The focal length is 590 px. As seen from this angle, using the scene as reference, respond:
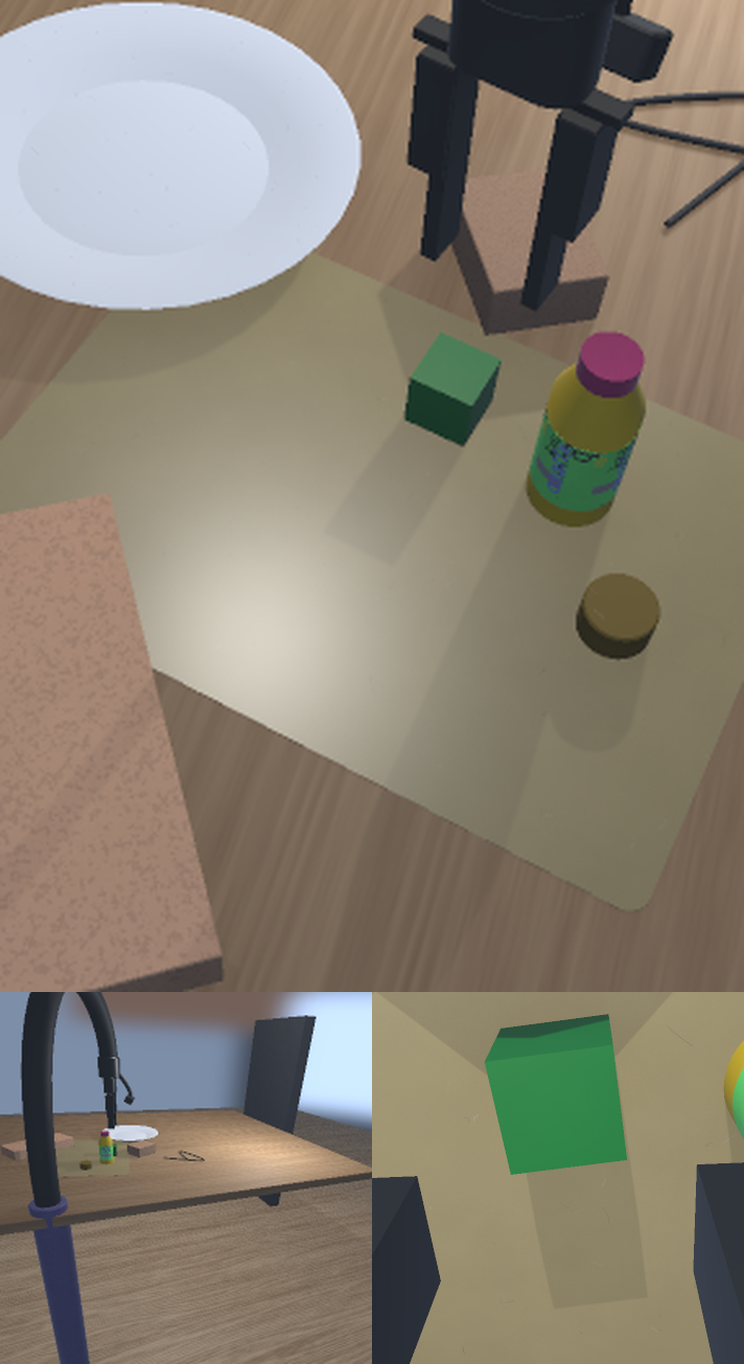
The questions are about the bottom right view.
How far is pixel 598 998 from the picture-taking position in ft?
0.634

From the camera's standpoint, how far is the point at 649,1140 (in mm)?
217

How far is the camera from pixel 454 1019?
199 millimetres

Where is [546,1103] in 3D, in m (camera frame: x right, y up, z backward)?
(-0.003, 0.022, -0.173)

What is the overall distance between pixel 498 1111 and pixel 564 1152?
0.076 ft

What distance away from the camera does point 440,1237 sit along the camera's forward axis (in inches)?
9.49

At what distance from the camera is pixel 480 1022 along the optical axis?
7.83 inches

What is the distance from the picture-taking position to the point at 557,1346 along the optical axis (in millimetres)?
267

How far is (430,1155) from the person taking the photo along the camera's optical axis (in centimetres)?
22.3

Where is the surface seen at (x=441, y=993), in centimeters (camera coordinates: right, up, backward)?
(-3.7, 5.9, -19.5)

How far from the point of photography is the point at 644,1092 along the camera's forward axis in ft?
0.682

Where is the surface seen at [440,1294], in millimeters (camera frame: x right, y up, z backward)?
(-49, -49, -255)

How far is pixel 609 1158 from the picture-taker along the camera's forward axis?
7.11 inches
